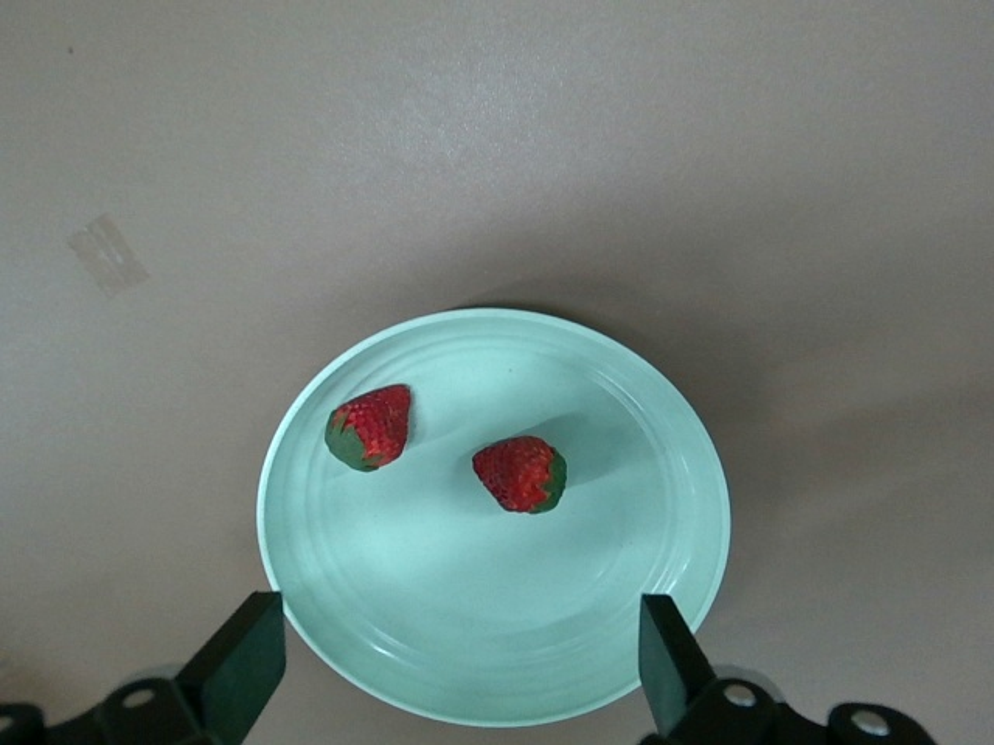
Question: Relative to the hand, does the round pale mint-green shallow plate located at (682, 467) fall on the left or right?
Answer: right

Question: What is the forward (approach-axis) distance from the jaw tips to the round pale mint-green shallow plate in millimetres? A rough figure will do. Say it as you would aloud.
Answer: ninety millimetres

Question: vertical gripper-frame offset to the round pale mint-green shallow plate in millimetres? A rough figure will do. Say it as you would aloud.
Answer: seventeen millimetres up

